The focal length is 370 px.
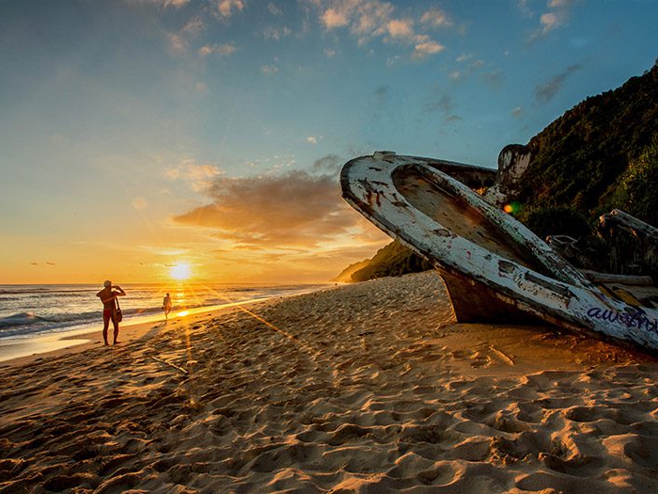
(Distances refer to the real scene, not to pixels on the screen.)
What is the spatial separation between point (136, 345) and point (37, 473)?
19.8ft

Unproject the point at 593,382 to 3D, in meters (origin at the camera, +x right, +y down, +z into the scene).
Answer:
(2.00, 1.03, 2.83)

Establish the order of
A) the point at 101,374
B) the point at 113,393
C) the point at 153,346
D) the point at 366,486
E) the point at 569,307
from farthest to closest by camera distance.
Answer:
the point at 153,346 → the point at 101,374 → the point at 113,393 → the point at 569,307 → the point at 366,486

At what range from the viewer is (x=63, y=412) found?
11.9ft

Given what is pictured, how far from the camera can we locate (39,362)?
6880 mm

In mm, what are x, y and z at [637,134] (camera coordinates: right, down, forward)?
(18130, -6619, 22051)

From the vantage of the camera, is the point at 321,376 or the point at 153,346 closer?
the point at 321,376

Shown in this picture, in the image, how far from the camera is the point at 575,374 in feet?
10.1

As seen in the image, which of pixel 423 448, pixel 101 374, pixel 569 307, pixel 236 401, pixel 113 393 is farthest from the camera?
pixel 101 374

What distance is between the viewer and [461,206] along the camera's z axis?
509 cm

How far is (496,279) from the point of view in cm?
310

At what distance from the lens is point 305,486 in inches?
74.8

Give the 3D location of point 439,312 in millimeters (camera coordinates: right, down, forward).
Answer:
(2006, 1198, 6749)

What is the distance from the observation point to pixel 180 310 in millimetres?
18892

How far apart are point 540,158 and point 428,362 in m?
29.3

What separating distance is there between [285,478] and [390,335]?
12.3 feet

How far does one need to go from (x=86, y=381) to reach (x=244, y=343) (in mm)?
2430

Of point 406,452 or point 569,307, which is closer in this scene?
point 406,452

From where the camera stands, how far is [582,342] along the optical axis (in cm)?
382

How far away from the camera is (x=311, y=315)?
9.68 meters

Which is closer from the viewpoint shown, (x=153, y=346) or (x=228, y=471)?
(x=228, y=471)

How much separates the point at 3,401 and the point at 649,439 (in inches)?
243

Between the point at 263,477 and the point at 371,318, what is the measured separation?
18.6ft
